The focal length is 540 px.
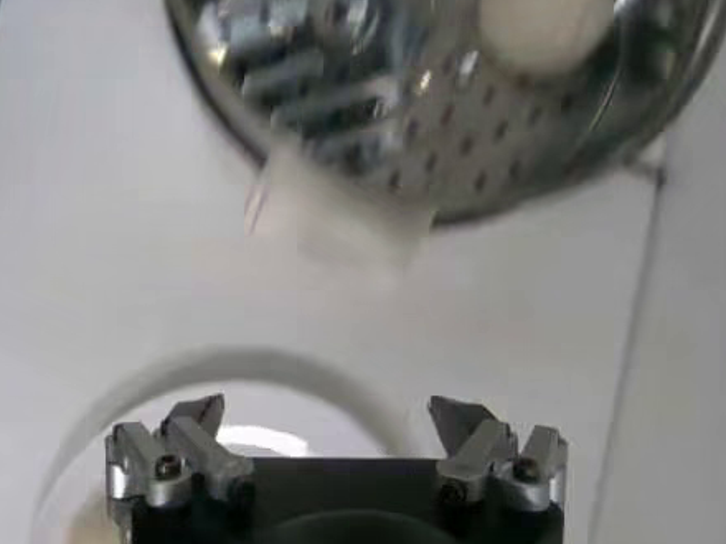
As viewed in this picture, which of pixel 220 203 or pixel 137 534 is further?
pixel 220 203

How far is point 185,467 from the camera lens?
0.147m

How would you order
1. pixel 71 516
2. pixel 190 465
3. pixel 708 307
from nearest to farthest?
pixel 190 465
pixel 71 516
pixel 708 307

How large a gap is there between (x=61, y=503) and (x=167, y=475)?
0.324 meters

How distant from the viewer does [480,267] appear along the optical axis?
47.6 centimetres

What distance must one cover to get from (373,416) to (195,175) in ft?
0.799

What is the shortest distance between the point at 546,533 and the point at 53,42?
18.00 inches

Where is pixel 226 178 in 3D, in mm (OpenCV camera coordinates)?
(-110, -75, 427)

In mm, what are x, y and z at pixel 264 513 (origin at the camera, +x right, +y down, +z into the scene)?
(-26, 64, 140)

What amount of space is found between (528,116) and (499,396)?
230mm

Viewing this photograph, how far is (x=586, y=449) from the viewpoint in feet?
1.628

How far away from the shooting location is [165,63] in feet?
1.369

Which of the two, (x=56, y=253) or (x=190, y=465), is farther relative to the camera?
(x=56, y=253)

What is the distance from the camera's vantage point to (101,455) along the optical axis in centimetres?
39.1

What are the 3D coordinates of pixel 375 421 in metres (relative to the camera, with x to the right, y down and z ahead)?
(0.009, 0.123, 0.447)

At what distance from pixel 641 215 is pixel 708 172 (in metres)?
0.064

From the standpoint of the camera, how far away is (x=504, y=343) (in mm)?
479

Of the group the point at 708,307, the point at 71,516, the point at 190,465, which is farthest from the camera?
the point at 708,307

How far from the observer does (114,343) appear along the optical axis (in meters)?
0.403

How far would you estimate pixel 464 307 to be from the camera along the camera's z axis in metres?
0.472

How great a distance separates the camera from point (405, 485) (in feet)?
0.512

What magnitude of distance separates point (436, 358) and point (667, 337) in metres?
0.210

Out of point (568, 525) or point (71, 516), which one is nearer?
point (71, 516)
